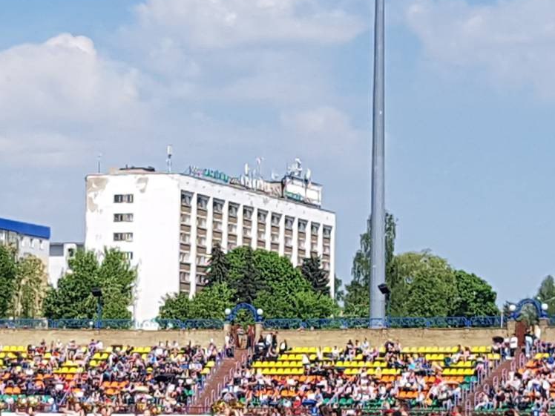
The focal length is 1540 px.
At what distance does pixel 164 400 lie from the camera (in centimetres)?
7090

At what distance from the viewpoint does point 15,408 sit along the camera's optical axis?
70.4 metres

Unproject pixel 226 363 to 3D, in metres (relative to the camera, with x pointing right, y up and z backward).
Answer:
(-2.50, -7.66, -75.62)

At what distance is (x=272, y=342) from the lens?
76.6 meters

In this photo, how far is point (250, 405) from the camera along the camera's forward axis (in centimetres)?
6760

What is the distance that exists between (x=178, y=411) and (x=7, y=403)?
8.61m

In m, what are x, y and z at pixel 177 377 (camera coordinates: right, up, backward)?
(-4.80, -8.17, -73.87)

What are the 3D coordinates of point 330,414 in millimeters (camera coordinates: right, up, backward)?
(1272, -4942, -36847)

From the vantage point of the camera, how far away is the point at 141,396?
71192 millimetres

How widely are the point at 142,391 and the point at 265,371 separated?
20.5 ft

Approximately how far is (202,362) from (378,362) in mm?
8844

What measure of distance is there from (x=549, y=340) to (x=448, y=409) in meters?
10.8

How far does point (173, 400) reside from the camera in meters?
70.8

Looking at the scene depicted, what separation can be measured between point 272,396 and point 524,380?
11.4 metres

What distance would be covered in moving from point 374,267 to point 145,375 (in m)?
12.8

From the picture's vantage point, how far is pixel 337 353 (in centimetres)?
7543

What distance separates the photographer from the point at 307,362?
7426 cm

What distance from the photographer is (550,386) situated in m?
63.9
